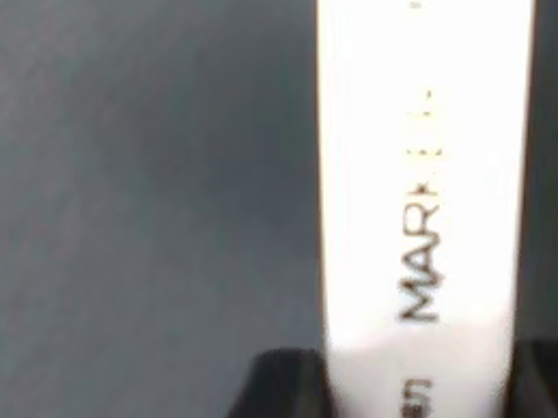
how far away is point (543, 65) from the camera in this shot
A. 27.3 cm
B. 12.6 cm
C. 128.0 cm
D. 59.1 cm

B

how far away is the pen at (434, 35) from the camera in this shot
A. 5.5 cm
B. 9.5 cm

B

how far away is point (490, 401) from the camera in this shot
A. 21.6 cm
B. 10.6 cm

B

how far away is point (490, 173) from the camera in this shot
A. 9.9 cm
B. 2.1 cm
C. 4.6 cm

A

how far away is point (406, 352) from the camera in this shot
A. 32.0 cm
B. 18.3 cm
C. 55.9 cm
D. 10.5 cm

D

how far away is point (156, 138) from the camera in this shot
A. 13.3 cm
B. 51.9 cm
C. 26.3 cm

A

